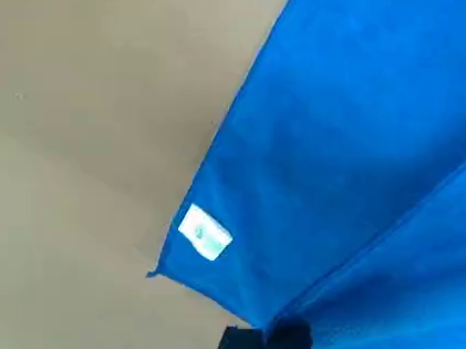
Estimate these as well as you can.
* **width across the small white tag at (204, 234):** 3.3 centimetres
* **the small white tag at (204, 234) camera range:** 28.0 centimetres
